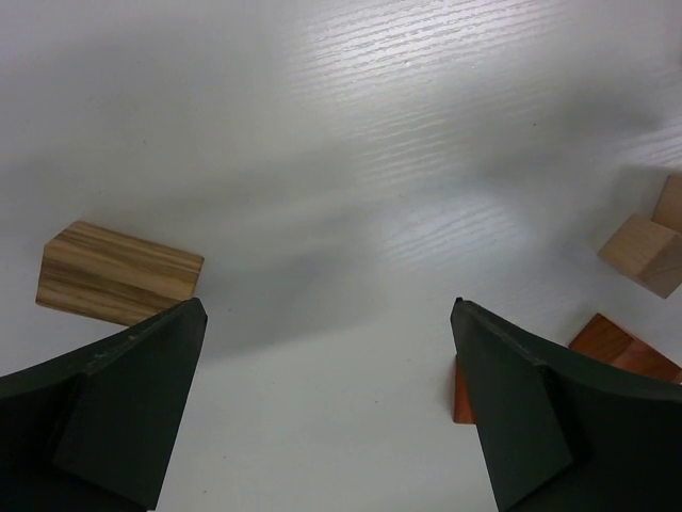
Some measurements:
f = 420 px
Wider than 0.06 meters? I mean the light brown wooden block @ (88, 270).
no
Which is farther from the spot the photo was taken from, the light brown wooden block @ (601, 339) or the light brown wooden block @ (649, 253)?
light brown wooden block @ (601, 339)
